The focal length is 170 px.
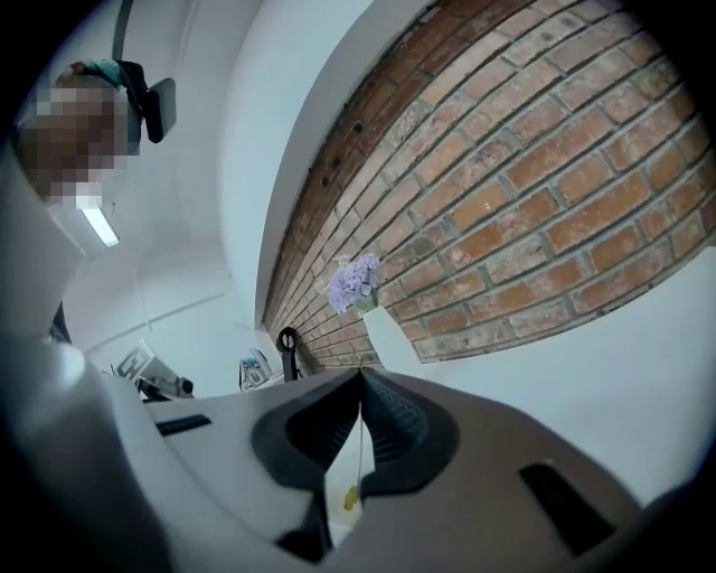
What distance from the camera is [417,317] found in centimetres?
42.3

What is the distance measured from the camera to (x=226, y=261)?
2357 mm

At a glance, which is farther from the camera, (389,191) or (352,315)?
(352,315)

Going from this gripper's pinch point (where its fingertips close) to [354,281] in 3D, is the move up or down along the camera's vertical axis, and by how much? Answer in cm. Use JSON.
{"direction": "up", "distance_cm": 6.6}

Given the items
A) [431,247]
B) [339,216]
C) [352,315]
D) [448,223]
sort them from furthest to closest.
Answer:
[352,315], [339,216], [431,247], [448,223]

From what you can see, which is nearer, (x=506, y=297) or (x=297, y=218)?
(x=506, y=297)

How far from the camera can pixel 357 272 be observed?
0.30m

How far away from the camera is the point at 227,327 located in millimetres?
2038

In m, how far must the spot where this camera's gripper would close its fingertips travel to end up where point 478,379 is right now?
0.30

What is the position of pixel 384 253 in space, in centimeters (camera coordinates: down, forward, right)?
(-9.3, 43.5, 6.1)

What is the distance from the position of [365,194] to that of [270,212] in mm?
375

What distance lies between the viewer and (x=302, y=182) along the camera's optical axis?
52.6 cm

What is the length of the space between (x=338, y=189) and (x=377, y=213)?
0.17 metres

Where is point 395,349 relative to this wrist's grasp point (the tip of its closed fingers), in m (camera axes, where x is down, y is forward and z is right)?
(0.073, 0.229, 0.078)

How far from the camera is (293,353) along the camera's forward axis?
984 mm

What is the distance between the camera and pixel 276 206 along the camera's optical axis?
54.8 centimetres

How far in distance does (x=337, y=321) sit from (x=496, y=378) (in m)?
0.59

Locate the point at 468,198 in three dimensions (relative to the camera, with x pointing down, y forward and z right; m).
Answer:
(-0.166, 0.259, 0.197)

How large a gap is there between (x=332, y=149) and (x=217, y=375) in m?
2.73

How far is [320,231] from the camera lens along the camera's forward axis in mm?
594

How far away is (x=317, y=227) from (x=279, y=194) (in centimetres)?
18.0

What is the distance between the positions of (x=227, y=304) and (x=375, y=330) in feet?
8.93

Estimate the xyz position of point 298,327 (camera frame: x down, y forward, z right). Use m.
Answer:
(0.270, 1.132, -0.441)

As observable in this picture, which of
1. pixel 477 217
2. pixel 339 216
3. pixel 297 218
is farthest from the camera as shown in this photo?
pixel 297 218

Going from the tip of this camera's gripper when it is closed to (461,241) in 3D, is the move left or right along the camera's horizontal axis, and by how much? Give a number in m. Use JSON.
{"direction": "right", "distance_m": 0.202}

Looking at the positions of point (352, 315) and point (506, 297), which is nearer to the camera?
point (506, 297)

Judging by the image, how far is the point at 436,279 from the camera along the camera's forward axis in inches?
14.03
